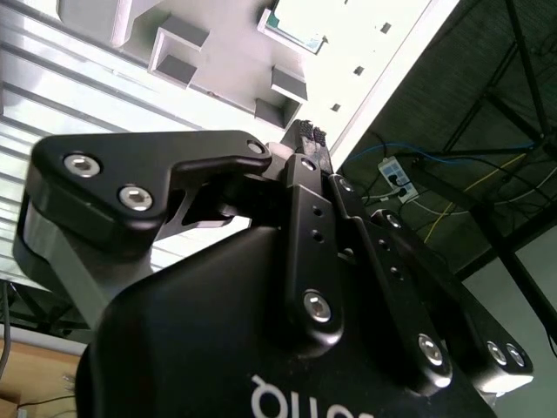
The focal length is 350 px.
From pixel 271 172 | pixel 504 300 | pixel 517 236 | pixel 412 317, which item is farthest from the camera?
pixel 504 300

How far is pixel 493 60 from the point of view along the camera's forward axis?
1073mm

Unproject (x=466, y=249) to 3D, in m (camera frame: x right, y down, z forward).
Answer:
(0.890, 0.196, 1.611)

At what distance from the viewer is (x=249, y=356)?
0.206ft

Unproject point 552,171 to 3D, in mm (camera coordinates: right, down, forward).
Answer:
(1071, -143, 1324)

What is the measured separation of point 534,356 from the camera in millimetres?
1334

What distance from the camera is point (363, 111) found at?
0.34 m

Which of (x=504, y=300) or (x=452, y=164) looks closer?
(x=452, y=164)

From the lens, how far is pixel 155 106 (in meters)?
0.34

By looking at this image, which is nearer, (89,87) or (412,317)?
(412,317)

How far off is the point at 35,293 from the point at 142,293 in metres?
2.16

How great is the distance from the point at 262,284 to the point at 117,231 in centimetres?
3.3

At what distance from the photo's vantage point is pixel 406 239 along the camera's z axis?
12.3 cm

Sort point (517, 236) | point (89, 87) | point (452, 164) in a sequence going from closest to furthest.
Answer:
point (89, 87) < point (517, 236) < point (452, 164)

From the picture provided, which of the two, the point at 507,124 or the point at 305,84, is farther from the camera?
the point at 507,124

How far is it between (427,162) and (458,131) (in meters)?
0.15

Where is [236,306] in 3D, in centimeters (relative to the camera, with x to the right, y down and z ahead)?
(-0.8, 2.0, 7.0)

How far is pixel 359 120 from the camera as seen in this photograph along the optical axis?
34.3 cm

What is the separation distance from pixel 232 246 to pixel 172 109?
291 mm

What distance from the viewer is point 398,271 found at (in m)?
0.10

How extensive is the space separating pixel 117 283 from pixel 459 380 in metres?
0.08

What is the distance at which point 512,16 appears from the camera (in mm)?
924

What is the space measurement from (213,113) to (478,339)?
0.30 metres
